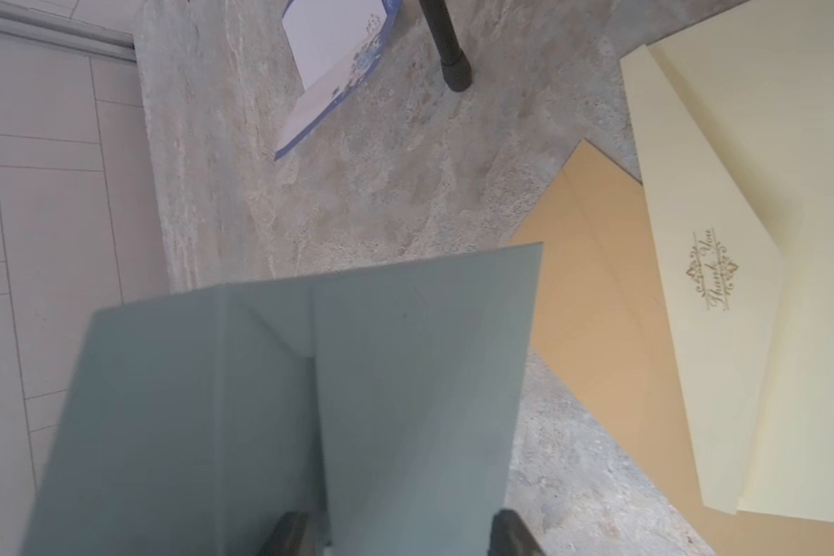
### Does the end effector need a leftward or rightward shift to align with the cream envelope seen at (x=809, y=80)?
Right

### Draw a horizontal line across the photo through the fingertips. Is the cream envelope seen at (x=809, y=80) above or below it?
Above

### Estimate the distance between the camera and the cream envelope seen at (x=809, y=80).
20.9 cm

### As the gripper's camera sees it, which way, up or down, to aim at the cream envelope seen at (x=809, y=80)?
Up

